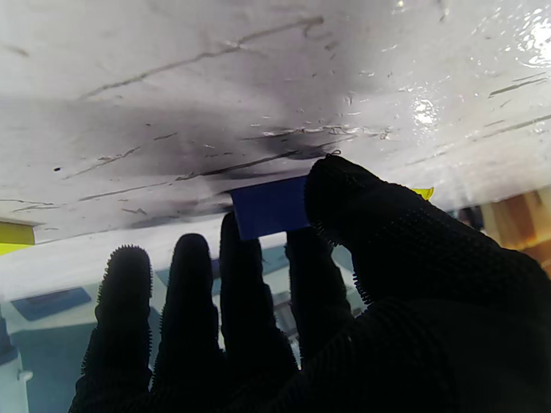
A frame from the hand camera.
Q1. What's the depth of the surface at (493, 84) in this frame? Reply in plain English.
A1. The camera sees the surface at (493, 84) at a depth of 7.3 centimeters.

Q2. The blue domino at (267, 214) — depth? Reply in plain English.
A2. The blue domino at (267, 214) sits 9.9 centimeters from the camera.

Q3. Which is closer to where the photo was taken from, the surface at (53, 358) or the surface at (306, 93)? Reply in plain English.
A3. Between the surface at (306, 93) and the surface at (53, 358), the nearer to the camera turns out to be the surface at (306, 93).

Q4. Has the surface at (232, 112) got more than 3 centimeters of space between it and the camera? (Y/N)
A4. Y

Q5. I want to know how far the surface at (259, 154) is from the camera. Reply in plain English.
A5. The distance between the lens and the surface at (259, 154) is 8.3 centimeters.

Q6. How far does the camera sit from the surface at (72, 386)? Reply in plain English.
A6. Relative to the camera, the surface at (72, 386) sits at a depth of 41.8 centimeters.

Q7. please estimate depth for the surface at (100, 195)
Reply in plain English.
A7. By my estimate, the surface at (100, 195) is 8.8 centimeters from the camera.

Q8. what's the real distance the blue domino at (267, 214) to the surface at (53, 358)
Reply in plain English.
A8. Measured point to point, the blue domino at (267, 214) and the surface at (53, 358) are 48.2 centimeters apart.

